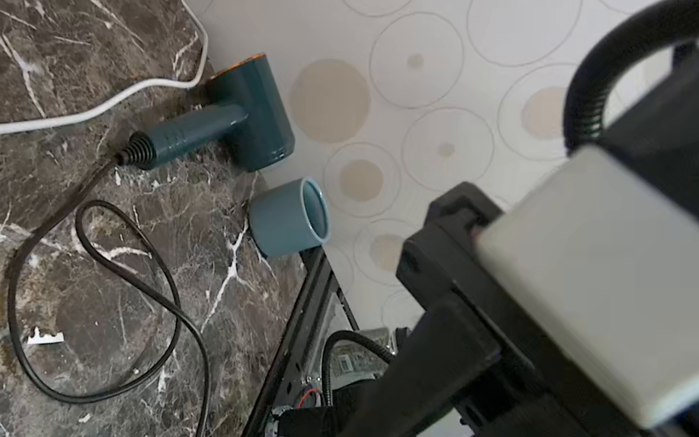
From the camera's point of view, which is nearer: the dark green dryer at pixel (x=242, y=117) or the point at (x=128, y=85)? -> point at (x=128, y=85)
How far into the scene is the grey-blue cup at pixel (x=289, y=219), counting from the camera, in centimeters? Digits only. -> 55
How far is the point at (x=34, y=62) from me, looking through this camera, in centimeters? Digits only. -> 32
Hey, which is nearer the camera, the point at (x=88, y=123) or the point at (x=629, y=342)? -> point at (x=629, y=342)
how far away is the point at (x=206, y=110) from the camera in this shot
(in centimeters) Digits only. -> 47
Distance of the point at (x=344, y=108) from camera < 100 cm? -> Yep.
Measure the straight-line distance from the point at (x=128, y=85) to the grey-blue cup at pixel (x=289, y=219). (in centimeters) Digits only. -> 22
